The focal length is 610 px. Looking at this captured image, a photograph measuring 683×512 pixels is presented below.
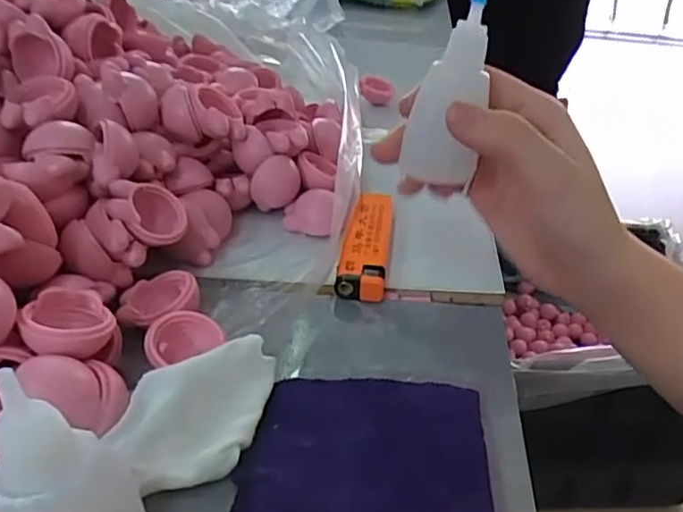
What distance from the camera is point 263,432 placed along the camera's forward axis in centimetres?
22.0

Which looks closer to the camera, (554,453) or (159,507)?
(159,507)

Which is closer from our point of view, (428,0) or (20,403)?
(20,403)

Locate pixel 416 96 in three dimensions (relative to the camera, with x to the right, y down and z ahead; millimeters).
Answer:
(32, -67, 260)

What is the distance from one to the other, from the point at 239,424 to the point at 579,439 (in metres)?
0.89

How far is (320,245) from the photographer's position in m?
0.32

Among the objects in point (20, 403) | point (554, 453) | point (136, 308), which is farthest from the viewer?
point (554, 453)

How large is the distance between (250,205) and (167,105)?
63 mm

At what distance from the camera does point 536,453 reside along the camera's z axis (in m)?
0.95

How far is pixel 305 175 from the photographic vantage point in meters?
0.34

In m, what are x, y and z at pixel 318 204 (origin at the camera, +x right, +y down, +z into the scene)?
(-0.011, -0.027, 0.331)

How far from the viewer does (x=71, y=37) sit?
33.2 centimetres

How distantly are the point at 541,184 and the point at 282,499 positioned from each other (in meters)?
0.16

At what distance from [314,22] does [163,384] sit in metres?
0.50

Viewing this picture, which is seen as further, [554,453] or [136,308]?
[554,453]

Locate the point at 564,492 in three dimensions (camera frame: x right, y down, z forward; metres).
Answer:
(0.381, 0.406, 0.996)

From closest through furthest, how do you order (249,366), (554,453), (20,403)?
(20,403), (249,366), (554,453)

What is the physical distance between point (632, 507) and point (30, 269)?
42.81 inches

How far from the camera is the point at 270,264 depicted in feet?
1.03

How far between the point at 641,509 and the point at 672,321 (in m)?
0.91

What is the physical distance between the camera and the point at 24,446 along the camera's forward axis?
15.1 centimetres

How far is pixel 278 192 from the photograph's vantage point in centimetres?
33.2

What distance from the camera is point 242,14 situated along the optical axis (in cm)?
52.1
